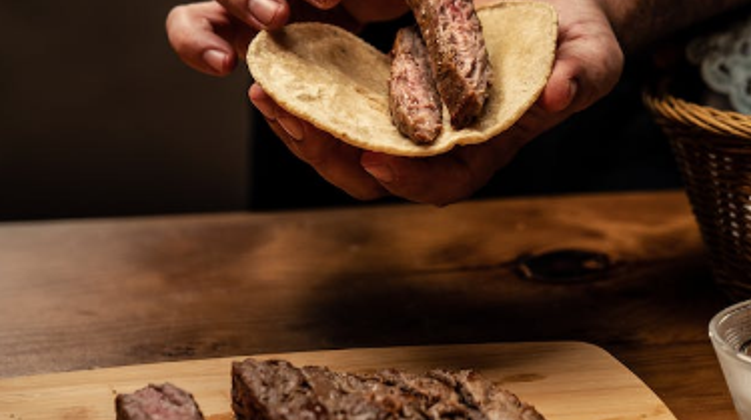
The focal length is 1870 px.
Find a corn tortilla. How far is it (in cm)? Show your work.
Position in the image: (363, 77)
Edges: (263, 85), (551, 65)
Apparent size = sqrt((551 - 263)^2 + (85 - 65)^2) = 289 px
Actual size: about 13.9 cm
Distance = focal length * actual size / apparent size = 1870 * 13.9 / 289 = 89.9 cm
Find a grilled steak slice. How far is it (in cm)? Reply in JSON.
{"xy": [451, 37], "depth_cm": 88.8}
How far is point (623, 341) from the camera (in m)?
0.92
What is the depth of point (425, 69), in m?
0.91
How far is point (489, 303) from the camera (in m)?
0.98
